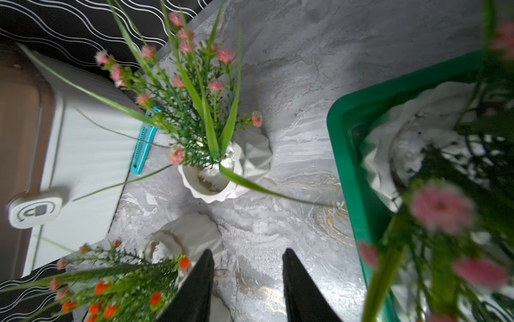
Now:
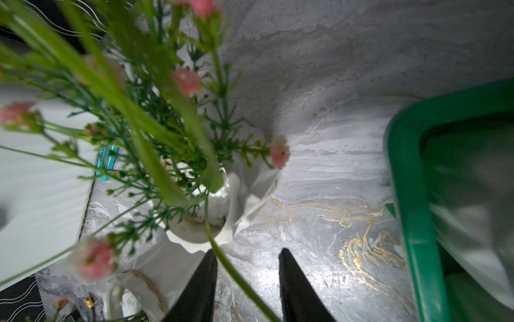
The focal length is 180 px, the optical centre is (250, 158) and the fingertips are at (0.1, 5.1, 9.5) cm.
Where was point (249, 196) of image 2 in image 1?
[247, 162]
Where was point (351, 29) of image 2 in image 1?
[316, 56]
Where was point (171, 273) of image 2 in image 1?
[190, 234]
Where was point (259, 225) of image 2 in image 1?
[257, 200]
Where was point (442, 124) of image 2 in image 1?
[353, 110]
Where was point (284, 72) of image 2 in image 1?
[274, 86]
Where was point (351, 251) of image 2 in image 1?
[325, 213]
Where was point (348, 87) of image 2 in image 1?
[317, 94]
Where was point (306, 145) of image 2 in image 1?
[290, 136]
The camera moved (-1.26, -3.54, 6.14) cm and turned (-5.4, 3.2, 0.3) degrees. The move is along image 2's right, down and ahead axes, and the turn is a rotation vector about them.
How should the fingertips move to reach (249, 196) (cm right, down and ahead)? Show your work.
In image 1: (247, 162)
Lens distortion: small
With the camera's turn undone = (247, 162) rotated by (5.4, -3.2, -0.3) degrees = (237, 145)
Parallax in y = 145 - 196 = -51 px
Pixels from centre = 145 - 158 = -13 px
Depth = (focal length × move down - pixels from centre × move ahead) / parallax = (180 × (-3.54) - (-13) × 6.14) / (-51) = (-637.2 - (-79.82)) / (-51) = -557.38 / (-51) = 10.9 cm
Right of the camera ≈ -0.1 cm
Down from the camera ≈ 2.1 cm
Offset = (right, down, depth) - fingertips = (-0.1, 2.1, 10.9) - (0.1, 5.1, 9.5) = (-0.2, -3.0, 1.4) cm
Between the fingers? no
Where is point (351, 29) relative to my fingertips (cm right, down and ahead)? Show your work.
In image 1: (316, 56)
Lens distortion: small
With the camera's turn undone = (316, 56) rotated by (5.4, -3.2, -0.3) degrees = (308, 34)
Parallax in x = 308 - 351 = -43 px
Pixels from centre = 308 - 250 = 58 px
Depth = (focal length × move right - pixels from centre × move ahead) / parallax = (180 × (-1.26) - 58 × 6.14) / (-43) = (-226.8 - 356.12) / (-43) = -582.92 / (-43) = 13.6 cm
Right of the camera ≈ 7.7 cm
Down from the camera ≈ -9.1 cm
Offset = (right, down, depth) - fingertips = (7.7, -9.1, 13.6) - (0.1, 5.1, 9.5) = (7.6, -14.2, 4.1) cm
Between the fingers? no
